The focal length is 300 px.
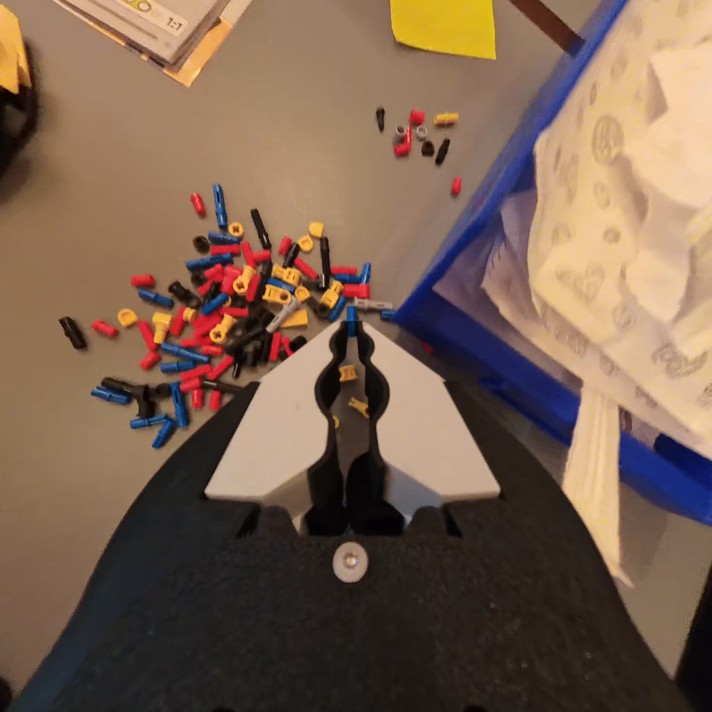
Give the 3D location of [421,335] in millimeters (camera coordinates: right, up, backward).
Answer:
(33, 11, -153)

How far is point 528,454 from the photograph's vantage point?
72mm

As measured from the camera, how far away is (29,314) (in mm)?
148

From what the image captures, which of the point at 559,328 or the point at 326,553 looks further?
the point at 559,328

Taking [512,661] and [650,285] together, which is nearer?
[512,661]

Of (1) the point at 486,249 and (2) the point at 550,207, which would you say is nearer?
(2) the point at 550,207

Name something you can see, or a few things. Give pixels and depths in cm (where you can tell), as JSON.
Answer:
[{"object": "grey counter", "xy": [115, 154], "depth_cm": 16.1}, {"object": "blue bin", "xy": [462, 346], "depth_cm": 14.0}, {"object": "short blue pin", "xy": [351, 316]}]

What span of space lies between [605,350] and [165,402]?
217 millimetres

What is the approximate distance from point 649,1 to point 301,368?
0.715 ft

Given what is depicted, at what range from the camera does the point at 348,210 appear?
0.609 ft

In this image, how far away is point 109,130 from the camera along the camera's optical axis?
161mm

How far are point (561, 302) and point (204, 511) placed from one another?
0.490 ft

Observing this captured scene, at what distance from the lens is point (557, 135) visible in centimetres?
10.0

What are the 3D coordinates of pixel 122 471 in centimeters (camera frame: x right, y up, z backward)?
(-11.8, -5.9, -15.2)

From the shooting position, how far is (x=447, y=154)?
202 mm

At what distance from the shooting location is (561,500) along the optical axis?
0.205ft

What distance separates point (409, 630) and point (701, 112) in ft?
0.699

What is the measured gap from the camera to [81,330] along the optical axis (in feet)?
0.500
